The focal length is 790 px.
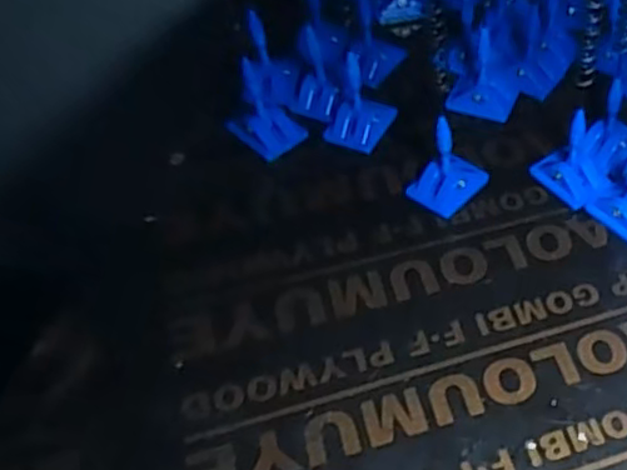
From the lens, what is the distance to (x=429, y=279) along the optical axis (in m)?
0.461

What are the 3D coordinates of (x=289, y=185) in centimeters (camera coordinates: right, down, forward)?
(-1.0, -3.0, 52.5)

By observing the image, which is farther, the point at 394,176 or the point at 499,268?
the point at 394,176

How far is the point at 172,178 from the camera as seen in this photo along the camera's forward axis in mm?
550

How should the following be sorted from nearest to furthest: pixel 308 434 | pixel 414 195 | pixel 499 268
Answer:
1. pixel 308 434
2. pixel 499 268
3. pixel 414 195

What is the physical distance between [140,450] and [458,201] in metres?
0.223

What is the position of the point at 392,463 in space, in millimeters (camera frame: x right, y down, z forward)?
(39, 114, 392)

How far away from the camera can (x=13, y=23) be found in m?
1.327

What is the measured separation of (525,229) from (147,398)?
229 millimetres

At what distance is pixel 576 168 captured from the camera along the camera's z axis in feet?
1.580

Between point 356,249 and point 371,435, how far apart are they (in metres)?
0.127

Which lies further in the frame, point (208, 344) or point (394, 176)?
point (394, 176)

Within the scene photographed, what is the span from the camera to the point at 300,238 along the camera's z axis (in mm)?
497

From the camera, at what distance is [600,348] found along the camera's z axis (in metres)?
0.409

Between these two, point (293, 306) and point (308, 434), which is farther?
point (293, 306)

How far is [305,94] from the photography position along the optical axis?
0.572m

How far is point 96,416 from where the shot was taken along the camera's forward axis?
1.444 feet

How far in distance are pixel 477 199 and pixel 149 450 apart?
0.234 m

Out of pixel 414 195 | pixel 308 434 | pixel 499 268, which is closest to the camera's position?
pixel 308 434

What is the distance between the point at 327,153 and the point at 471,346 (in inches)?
6.98

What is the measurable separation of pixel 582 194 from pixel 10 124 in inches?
45.35

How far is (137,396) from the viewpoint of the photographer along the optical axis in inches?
17.53

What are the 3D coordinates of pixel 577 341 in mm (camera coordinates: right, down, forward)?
(144, 59, 414)
